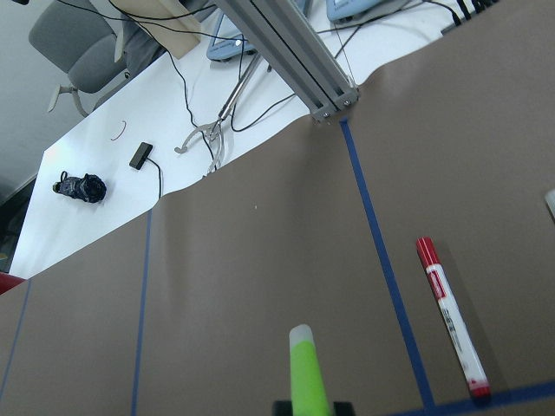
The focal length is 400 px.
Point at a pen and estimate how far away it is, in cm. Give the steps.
Location: (477, 380)
Endpoints: (419, 238), (483, 398)
Span in pixels = sqrt((483 - 419)^2 + (398 - 238)^2) = 172 px
Physical span ≈ 15.1 cm
Depth = focal length * physical span / span in pixels = 400 * 15.1 / 172 = 35.1 cm
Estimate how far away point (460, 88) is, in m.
0.468
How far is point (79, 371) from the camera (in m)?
0.666
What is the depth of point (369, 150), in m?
0.507
